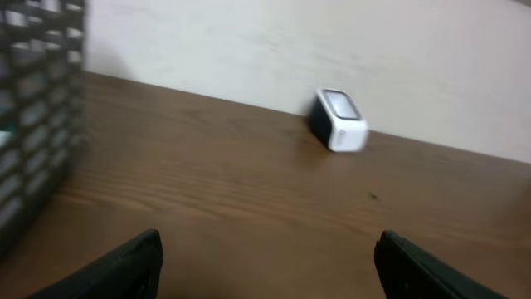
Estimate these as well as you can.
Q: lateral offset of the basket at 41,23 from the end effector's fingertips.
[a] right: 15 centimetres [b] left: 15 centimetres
[b]
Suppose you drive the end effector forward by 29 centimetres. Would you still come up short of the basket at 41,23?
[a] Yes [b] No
[b]
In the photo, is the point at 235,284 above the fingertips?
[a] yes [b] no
[b]
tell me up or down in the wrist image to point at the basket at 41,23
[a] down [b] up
[b]
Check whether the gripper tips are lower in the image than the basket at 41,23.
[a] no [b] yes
[b]
